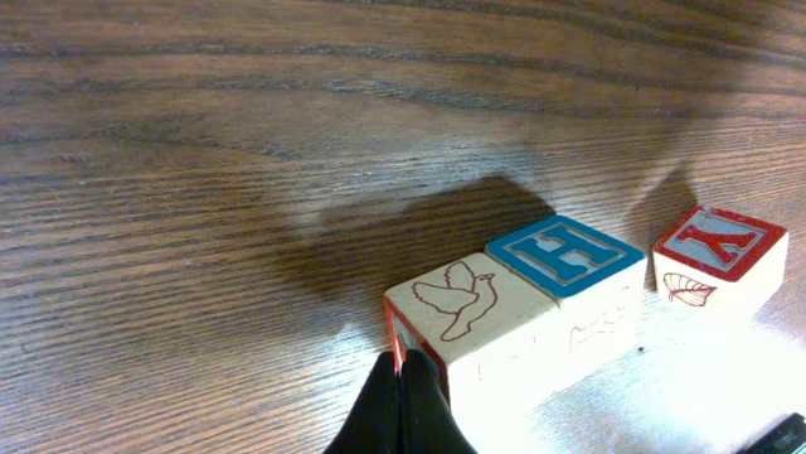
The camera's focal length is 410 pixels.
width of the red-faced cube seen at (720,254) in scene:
1.8 inches
